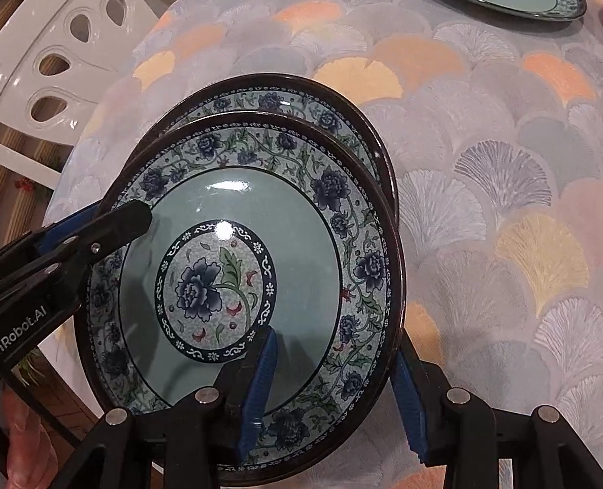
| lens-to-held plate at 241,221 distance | 13.6 cm |
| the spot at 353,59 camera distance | 16.6 cm |
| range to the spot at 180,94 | 20.1 cm |
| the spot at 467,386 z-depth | 11.2 cm |
